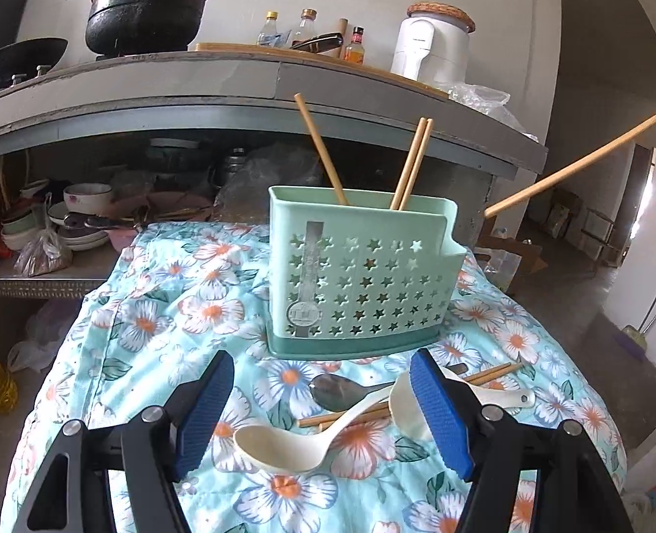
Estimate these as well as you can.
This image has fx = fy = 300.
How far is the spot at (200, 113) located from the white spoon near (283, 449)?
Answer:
43.9 centimeters or so.
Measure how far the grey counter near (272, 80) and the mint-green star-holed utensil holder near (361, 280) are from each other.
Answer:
It comes to 30.5 centimeters.
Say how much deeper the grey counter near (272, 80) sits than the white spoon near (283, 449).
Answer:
By about 17.7 centimeters.
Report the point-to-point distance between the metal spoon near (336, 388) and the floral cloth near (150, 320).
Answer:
About 18.8 centimeters, straight-line.
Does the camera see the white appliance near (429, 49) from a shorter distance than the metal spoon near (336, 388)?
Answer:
No.
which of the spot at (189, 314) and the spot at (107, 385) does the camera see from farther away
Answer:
That would be the spot at (189, 314).
